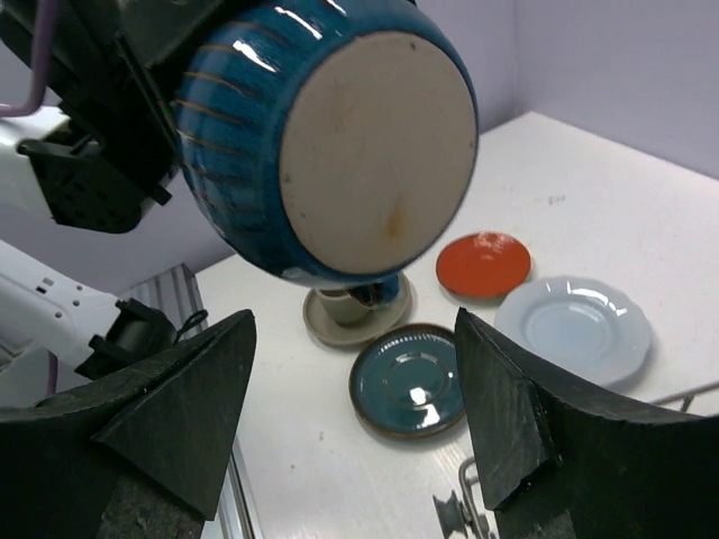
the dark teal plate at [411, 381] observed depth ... 47.4 cm
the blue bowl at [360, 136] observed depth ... 10.5 cm
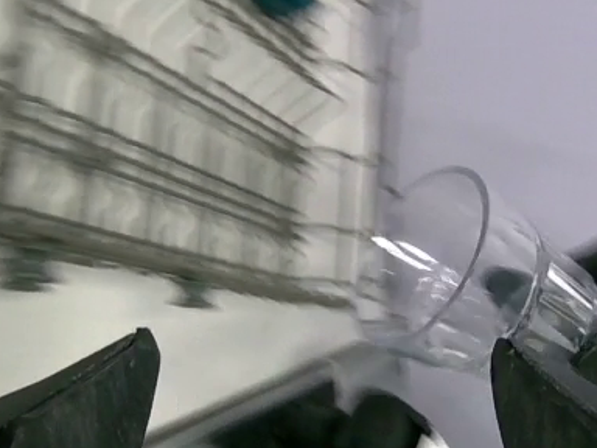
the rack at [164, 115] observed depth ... 48.1 cm
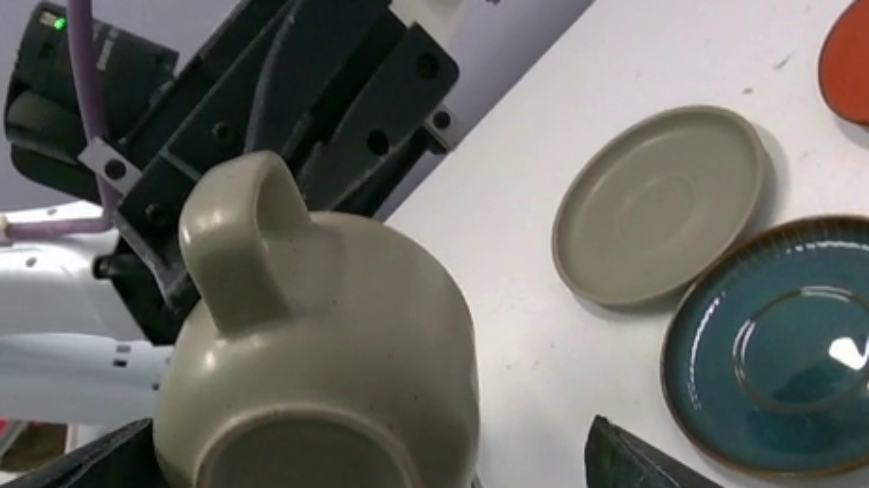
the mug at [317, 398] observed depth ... 11.9 cm
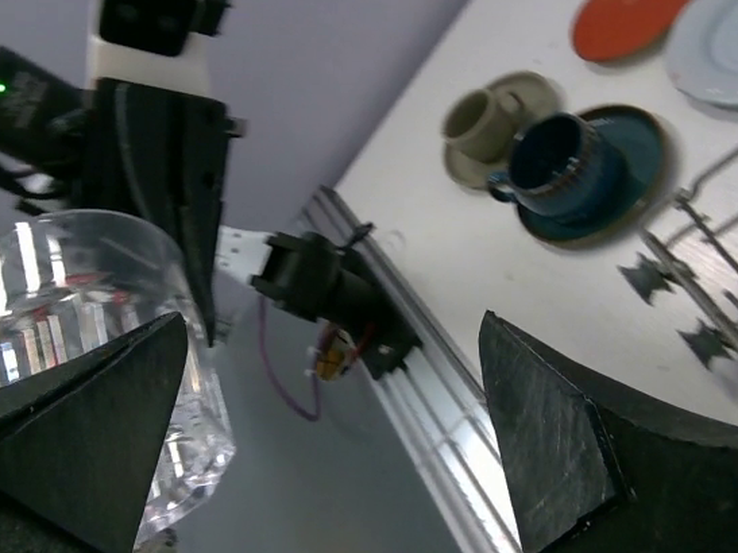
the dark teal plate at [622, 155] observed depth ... 45.1 cm
